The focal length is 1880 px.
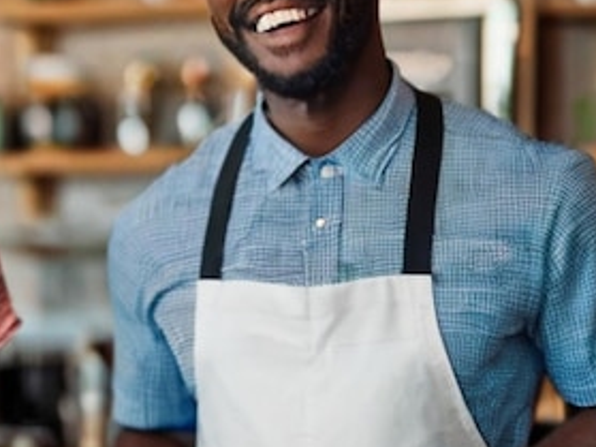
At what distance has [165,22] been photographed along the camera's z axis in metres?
5.34

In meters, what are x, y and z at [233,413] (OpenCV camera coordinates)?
(-0.08, 0.24, 2.36)

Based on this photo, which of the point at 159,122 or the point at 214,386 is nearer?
the point at 214,386

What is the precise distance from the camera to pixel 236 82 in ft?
17.0

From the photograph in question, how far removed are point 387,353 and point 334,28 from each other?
0.40 meters

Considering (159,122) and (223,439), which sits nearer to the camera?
(223,439)

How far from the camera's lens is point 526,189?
2.29 m

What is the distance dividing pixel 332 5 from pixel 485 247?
1.15ft

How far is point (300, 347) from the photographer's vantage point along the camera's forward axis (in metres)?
2.34

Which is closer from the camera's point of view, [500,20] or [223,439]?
[223,439]

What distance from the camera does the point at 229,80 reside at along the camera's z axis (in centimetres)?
521

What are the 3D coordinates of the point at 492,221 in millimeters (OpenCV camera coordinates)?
(235, -3, 2290)

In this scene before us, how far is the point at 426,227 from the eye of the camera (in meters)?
2.32

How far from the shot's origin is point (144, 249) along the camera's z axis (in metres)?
2.48

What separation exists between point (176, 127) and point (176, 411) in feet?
9.26

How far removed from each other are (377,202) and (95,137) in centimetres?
303

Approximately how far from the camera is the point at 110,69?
5.41 m

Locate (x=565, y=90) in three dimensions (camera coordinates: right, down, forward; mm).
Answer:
(696, -346, 4939)

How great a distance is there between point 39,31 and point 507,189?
3.31 m

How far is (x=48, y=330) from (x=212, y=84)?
0.87 meters

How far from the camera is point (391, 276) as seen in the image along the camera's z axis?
232cm
